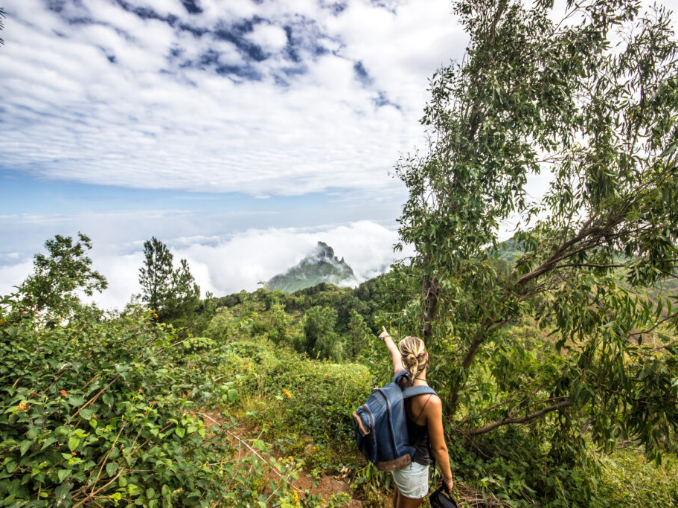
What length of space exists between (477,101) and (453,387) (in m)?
3.82

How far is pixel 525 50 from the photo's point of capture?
385 cm

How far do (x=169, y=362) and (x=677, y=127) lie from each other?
5506mm

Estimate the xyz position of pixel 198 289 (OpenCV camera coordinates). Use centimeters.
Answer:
(-800, 204, 1682)

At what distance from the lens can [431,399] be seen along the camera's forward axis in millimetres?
2052

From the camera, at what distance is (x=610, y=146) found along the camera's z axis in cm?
372

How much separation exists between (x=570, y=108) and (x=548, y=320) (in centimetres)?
270

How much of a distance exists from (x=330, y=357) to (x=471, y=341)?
10767mm

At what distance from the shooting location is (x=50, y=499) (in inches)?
65.2

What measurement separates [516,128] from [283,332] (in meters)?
16.2

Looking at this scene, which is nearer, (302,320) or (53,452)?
(53,452)

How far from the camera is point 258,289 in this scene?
35.8 metres

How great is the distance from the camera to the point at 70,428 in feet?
5.79

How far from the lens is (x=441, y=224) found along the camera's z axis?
356 centimetres

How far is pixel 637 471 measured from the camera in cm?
495

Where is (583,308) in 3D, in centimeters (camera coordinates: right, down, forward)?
(284, 64, 354)

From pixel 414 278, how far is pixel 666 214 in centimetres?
261

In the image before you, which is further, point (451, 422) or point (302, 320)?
point (302, 320)

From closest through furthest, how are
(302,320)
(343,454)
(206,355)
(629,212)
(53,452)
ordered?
(53,452) → (206,355) → (629,212) → (343,454) → (302,320)

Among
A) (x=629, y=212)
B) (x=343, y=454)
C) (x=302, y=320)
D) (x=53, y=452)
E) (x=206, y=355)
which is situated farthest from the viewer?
(x=302, y=320)

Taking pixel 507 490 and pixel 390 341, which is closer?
pixel 390 341

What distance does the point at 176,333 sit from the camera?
2.75 meters

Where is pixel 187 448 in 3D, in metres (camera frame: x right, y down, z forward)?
(-1.12, 1.43, 2.19)
